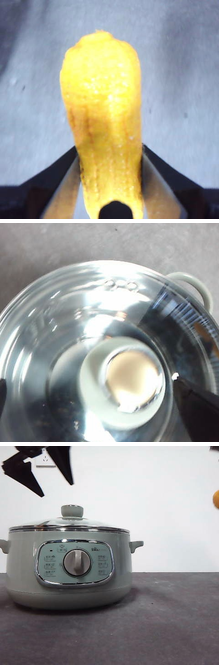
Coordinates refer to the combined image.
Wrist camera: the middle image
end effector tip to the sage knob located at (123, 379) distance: 51 mm.
